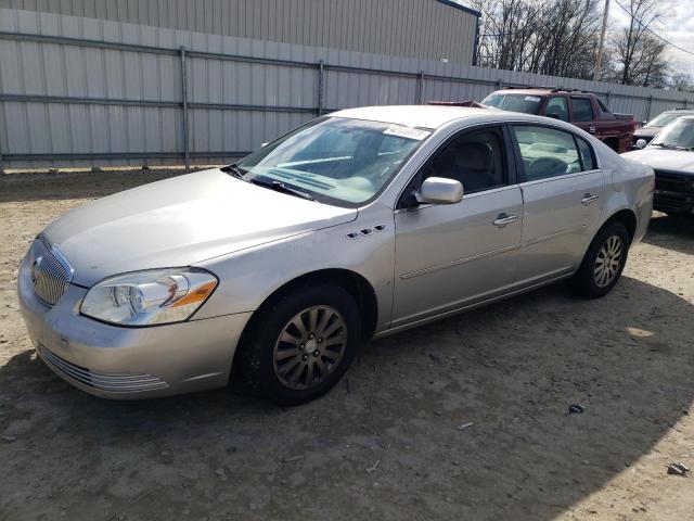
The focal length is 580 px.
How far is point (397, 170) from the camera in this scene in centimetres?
355

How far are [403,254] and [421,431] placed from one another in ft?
3.30

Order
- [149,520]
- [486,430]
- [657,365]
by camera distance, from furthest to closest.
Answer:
[657,365], [486,430], [149,520]

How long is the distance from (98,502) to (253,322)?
103cm

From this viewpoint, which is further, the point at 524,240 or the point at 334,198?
the point at 524,240

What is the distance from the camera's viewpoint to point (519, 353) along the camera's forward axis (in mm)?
4113

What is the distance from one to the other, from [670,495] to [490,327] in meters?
1.91

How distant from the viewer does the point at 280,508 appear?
2492mm

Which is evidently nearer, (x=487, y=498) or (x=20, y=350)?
(x=487, y=498)

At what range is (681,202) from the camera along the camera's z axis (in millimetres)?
7672

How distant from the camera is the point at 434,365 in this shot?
3873 millimetres

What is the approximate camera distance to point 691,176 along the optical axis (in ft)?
24.9

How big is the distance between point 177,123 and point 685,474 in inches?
398

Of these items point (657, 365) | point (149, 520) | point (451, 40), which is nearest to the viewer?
point (149, 520)

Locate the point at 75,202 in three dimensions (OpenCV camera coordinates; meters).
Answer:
(-3.74, -0.80, 8.05)

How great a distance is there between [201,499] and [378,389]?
1331 millimetres

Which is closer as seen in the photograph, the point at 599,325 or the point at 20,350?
the point at 20,350

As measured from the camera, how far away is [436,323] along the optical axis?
177 inches

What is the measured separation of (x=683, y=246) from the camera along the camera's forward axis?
24.1 feet

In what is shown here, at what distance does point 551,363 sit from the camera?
157 inches

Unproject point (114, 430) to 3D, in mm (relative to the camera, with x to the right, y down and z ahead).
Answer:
(-1185, 865, 2979)

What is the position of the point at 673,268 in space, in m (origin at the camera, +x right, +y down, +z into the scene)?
(3.56, 0.09, 6.36)

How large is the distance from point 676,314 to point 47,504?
4819mm
